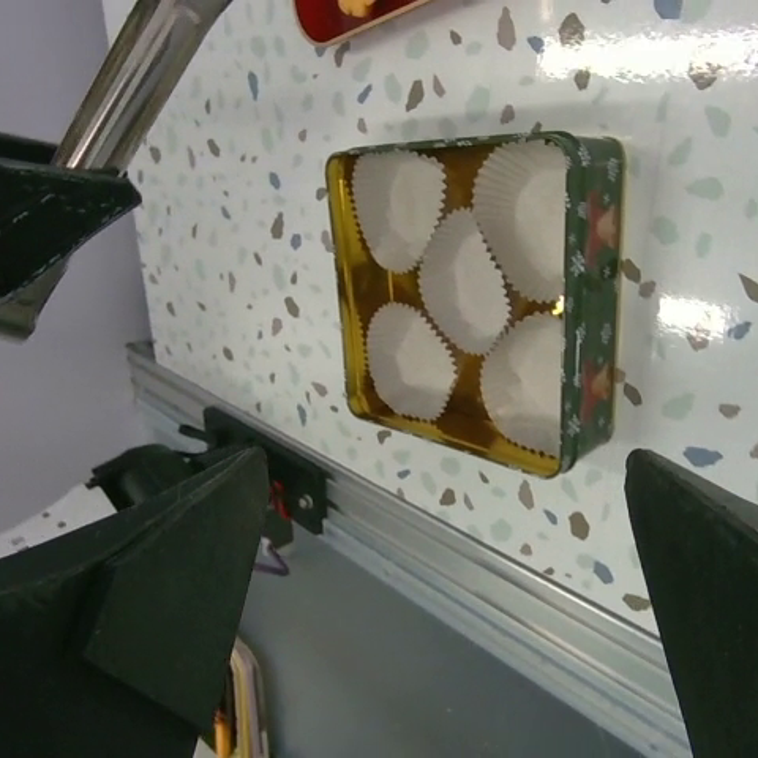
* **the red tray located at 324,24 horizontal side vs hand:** left
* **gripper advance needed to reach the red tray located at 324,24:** 0.35 metres
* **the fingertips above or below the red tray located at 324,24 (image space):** below
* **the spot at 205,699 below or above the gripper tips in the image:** below
